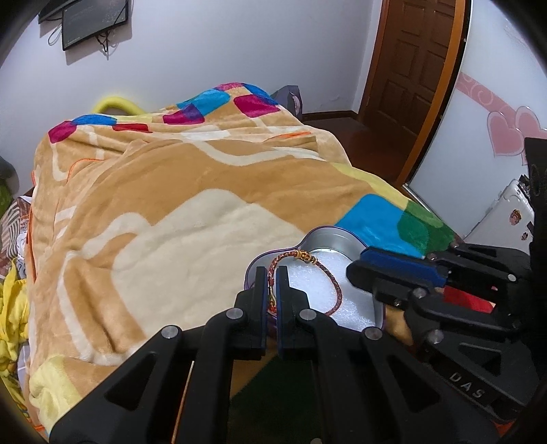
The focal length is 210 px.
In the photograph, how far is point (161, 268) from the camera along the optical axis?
0.542 ft

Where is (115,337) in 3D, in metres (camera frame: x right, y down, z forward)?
(-0.129, 0.096, 0.115)

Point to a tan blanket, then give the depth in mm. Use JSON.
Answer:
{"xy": [170, 205], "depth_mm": 200}

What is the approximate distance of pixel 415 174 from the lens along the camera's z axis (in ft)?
3.240

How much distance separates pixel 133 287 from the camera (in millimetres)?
148

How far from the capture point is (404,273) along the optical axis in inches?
3.76

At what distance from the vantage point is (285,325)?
2.95 inches

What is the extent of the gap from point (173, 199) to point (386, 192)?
10.55 inches

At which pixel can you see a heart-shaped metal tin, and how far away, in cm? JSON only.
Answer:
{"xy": [328, 239], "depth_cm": 17.0}

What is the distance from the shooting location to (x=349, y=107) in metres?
1.812

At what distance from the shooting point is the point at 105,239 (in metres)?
0.169

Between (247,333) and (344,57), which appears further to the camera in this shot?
(344,57)

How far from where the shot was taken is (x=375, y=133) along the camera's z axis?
172.3 centimetres

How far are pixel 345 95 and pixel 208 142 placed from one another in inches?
75.32

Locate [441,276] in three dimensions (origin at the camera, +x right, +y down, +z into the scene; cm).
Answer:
(9.4, 3.2, 8.7)

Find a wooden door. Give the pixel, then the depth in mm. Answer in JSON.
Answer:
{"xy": [410, 68], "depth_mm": 1067}

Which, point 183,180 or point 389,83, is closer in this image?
point 183,180

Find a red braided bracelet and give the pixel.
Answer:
[333, 285]

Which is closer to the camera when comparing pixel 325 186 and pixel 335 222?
pixel 335 222

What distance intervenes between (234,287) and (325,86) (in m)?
1.848

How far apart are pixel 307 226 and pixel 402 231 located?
112 mm
